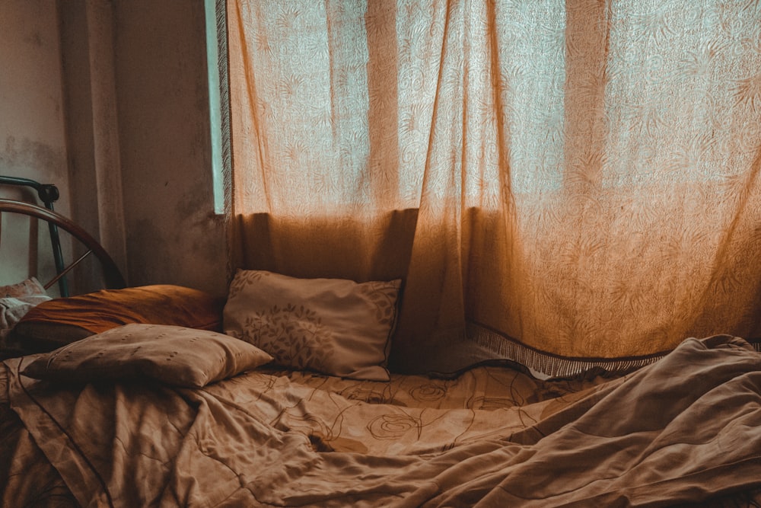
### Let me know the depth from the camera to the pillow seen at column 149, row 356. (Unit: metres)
1.20 meters

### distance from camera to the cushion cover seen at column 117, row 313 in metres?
1.60 meters

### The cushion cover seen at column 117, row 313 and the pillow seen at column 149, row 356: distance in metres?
0.48 meters

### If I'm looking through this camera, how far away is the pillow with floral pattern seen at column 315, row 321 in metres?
1.57 meters

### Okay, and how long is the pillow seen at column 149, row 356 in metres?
0.54 meters

